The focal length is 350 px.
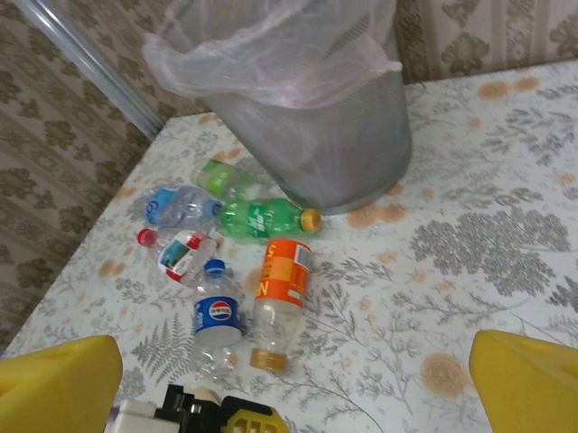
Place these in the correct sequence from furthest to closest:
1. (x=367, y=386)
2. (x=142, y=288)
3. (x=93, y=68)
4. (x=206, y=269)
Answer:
(x=93, y=68) > (x=142, y=288) > (x=206, y=269) > (x=367, y=386)

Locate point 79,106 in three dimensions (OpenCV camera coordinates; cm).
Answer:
(-50.1, -25.8, 82.3)

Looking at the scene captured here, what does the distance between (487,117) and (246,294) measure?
416 millimetres

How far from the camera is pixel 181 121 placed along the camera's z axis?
2.979 ft

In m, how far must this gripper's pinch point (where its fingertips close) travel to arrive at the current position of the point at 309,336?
0.341

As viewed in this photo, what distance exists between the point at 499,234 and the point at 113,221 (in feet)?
2.398

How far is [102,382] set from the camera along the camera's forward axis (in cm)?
8.6

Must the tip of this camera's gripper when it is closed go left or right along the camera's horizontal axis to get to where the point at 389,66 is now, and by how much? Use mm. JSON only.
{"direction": "right", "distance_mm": 91}

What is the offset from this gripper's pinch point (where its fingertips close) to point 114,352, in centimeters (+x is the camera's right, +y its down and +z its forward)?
(-4.8, 0.0, -0.2)

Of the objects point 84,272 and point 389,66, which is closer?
point 389,66

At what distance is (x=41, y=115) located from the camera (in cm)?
76.1

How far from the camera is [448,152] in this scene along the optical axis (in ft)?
1.573

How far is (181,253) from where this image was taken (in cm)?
55.2

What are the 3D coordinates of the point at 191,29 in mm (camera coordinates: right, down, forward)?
(-125, -233, 436)

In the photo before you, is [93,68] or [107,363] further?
[93,68]

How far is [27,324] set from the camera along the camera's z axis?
0.689m

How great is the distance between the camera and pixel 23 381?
6.8cm

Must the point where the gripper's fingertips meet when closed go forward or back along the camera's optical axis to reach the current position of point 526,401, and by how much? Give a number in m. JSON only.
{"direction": "back", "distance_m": 0.020}

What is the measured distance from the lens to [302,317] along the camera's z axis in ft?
1.424

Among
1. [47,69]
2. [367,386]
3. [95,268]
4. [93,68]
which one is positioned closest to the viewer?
[367,386]

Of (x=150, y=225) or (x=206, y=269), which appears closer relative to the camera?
(x=206, y=269)

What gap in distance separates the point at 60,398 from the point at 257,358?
33.5 cm

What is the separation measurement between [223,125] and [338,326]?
0.549 m

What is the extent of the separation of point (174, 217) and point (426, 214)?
410 mm

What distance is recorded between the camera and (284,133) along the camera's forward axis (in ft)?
1.239

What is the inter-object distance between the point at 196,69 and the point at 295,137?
0.402 ft

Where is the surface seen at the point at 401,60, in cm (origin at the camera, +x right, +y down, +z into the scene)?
(18.5, -26.2, 59.1)
